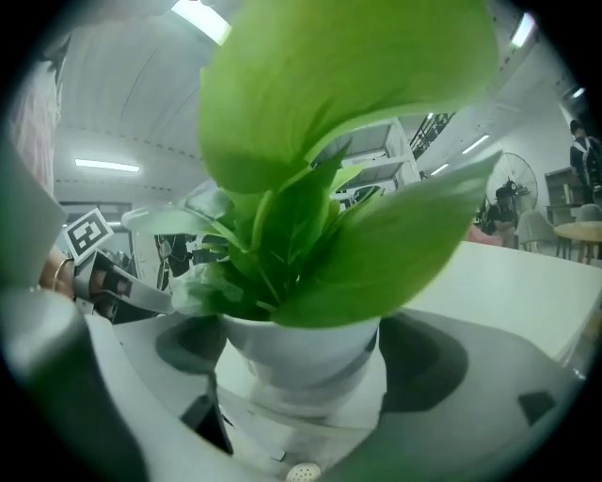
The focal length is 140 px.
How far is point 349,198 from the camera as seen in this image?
52.20 inches

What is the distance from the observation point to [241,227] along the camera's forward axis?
6.5 cm

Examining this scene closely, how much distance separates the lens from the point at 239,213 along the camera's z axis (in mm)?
65

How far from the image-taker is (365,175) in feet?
4.374

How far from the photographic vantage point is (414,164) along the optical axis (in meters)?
0.947

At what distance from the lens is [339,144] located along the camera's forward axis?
1378mm

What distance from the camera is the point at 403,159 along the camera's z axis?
0.991 metres

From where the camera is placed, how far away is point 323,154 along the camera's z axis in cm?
156.9

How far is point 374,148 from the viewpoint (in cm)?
149.7
